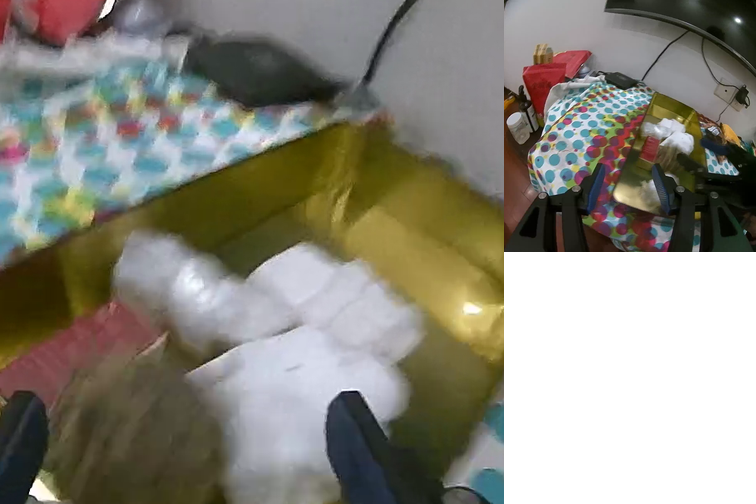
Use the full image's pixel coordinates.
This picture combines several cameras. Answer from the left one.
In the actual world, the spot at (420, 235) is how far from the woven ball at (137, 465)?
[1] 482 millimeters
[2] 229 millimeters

2

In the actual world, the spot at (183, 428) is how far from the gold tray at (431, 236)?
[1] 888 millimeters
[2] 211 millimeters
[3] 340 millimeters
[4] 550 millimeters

2

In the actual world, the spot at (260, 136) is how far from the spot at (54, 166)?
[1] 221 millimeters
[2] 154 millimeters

2

